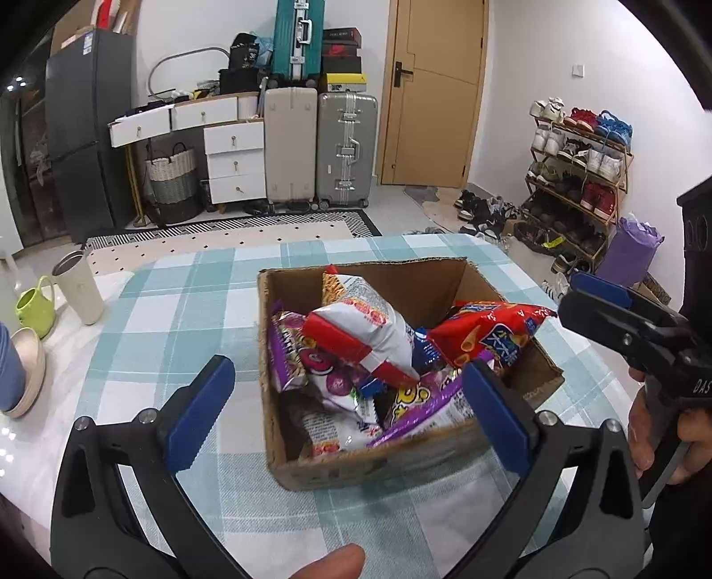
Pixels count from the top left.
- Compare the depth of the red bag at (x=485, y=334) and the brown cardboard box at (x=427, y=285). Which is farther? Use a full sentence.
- Ranking the red bag at (x=485, y=334) and the brown cardboard box at (x=427, y=285) by depth, the farther comes out as the brown cardboard box.
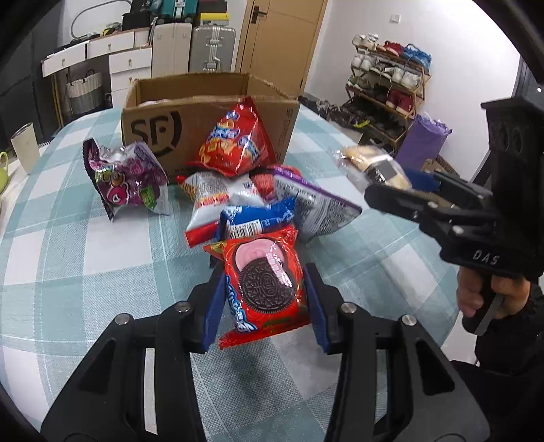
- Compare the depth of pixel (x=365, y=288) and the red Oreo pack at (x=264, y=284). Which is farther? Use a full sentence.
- Ranking pixel (x=365, y=288) and the red Oreo pack at (x=264, y=284) by depth, the farther comes out as pixel (x=365, y=288).
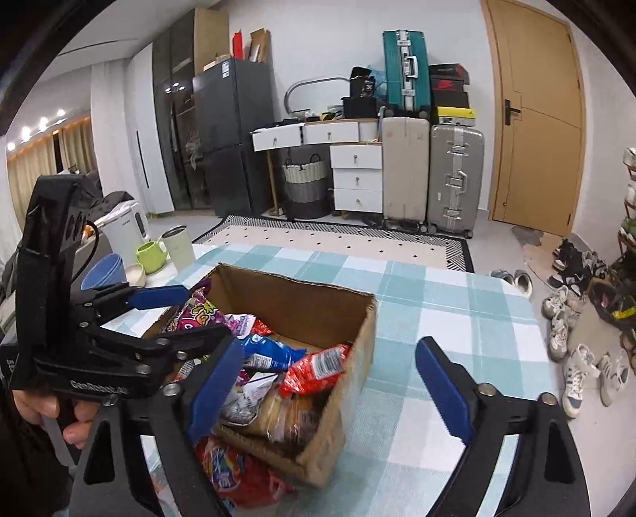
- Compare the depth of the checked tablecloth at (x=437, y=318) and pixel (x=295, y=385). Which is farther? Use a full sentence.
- Ranking the checked tablecloth at (x=437, y=318) and pixel (x=295, y=385) by depth, the farther comes out as the checked tablecloth at (x=437, y=318).
